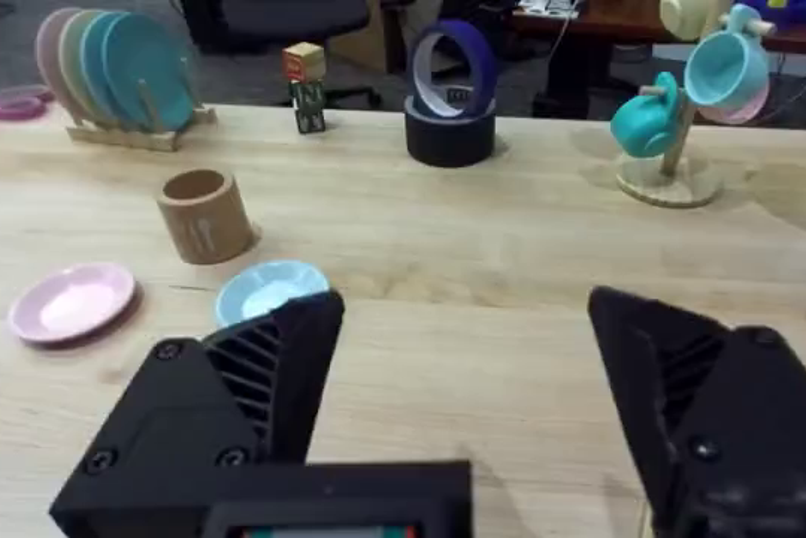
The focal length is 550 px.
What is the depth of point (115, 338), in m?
0.378
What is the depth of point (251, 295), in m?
0.406
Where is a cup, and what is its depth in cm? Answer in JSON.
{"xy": [205, 214], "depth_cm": 40.9}
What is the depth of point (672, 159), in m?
0.512
